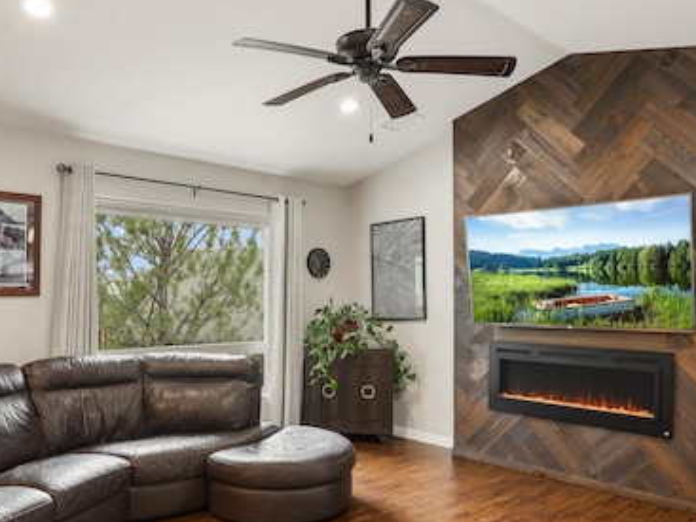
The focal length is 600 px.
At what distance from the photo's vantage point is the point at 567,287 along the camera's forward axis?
4.76 meters

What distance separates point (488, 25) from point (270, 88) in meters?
1.47

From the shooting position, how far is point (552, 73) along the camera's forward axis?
16.2ft

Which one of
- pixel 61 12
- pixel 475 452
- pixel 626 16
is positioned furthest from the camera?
pixel 475 452

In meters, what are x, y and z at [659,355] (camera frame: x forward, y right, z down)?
(4.32, 2.13, 0.67)

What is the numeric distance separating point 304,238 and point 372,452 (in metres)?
2.20

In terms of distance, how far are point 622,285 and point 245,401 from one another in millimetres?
2855

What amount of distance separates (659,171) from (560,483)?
237 centimetres

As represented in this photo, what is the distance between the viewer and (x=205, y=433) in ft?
13.6

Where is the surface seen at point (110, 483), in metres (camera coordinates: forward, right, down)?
(3.21, -1.35, 1.27)

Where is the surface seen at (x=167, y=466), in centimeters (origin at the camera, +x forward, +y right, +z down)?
(357, -113, 128)

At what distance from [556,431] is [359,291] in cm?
249

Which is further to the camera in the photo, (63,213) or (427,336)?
(427,336)

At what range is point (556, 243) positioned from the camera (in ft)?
15.8

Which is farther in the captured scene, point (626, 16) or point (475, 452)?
point (475, 452)

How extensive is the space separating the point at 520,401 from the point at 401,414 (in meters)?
1.37

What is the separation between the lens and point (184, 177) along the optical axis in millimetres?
5184

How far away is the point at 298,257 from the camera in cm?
580

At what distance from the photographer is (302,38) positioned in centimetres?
377

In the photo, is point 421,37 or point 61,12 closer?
point 61,12

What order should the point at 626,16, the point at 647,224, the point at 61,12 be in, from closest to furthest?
1. the point at 61,12
2. the point at 626,16
3. the point at 647,224

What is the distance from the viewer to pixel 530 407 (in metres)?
4.91

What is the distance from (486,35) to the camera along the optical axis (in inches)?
162
